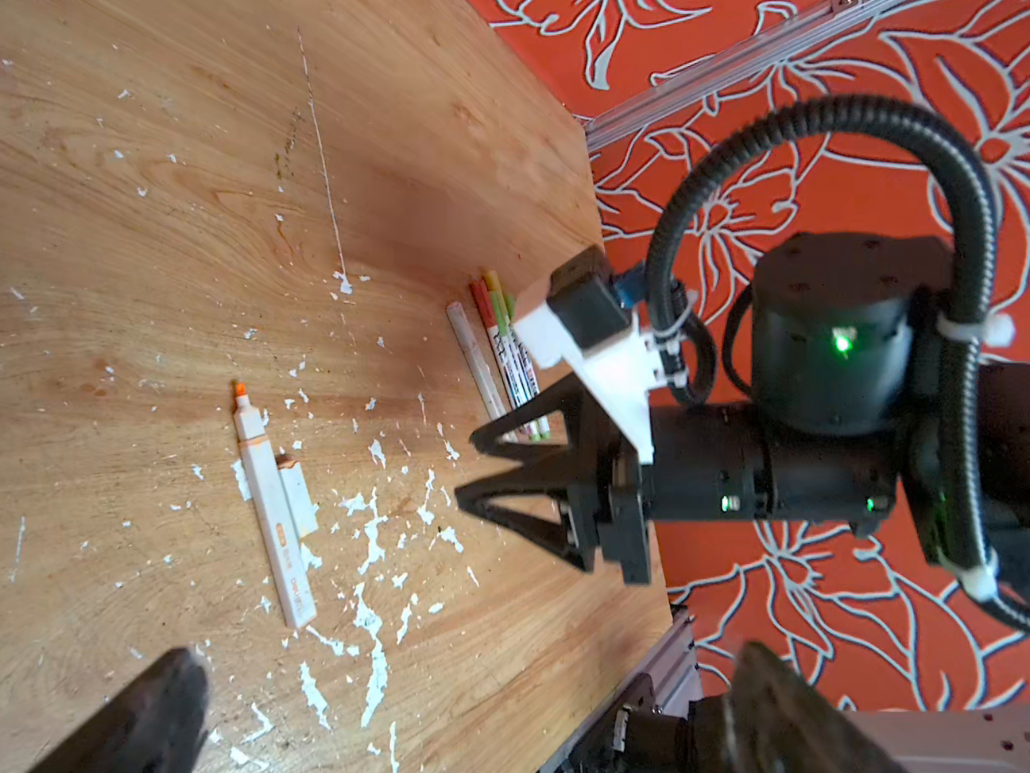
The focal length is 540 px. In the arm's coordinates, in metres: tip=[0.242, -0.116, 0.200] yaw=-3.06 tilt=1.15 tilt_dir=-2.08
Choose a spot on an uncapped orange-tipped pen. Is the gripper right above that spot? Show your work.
Uncapped orange-tipped pen: at (273, 514)
Going straight down, the gripper lands at: (58, 645)
Offset right in the image ≈ 0.079 m
Offset up in the image ≈ 0.054 m
Image right, in the arm's axes = (cos(yaw), sin(yaw)) = (cos(-3.06), sin(-3.06)) = (-0.997, -0.082)
Image up, in the arm's axes = (-sin(yaw), cos(yaw)) = (0.082, -0.997)
Move = offset right × image right + offset up × image up = 0.079 × (-0.997, -0.082) + 0.054 × (0.082, -0.997) = (-0.074, -0.060) m
New position = tip + move = (0.242, -0.116) + (-0.074, -0.060) = (0.168, -0.176) m
Length of the move = √((-0.074)² + (-0.060)²) = 0.095 m
Lined up (within 0.02 m)? 0.095 ≥ 0.02, so no
